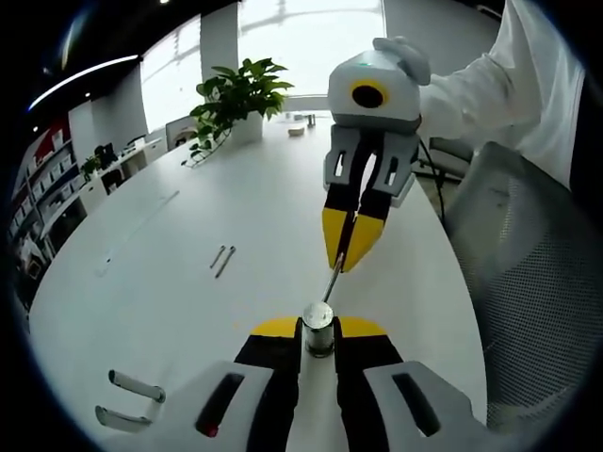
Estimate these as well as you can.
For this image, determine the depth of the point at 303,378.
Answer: 5.2in
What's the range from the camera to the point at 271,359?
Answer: 2.6in
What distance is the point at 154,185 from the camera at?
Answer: 18.9in
